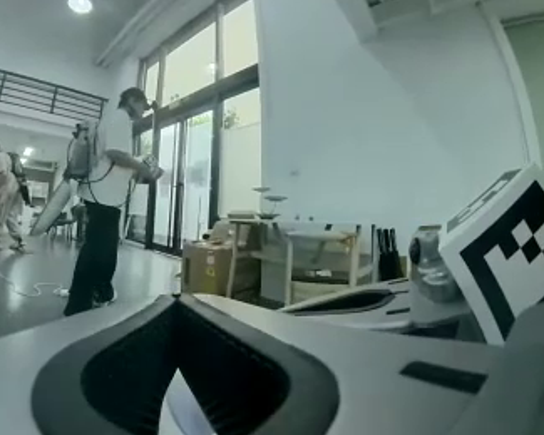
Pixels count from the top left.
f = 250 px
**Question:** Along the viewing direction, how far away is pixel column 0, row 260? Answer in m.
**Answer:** 1.707 m.

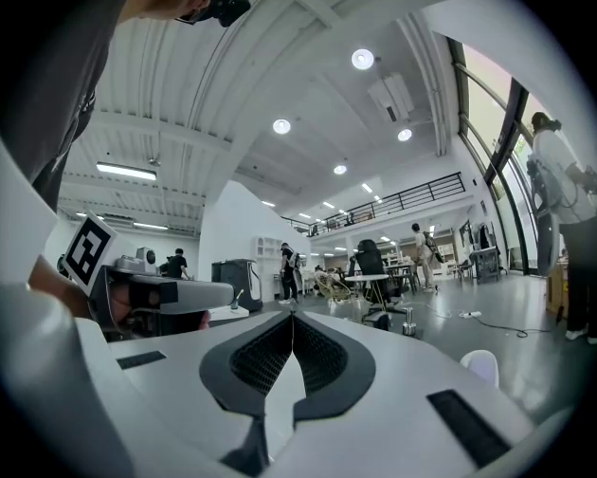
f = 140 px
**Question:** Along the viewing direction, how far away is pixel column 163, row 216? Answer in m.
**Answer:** 3.383 m.

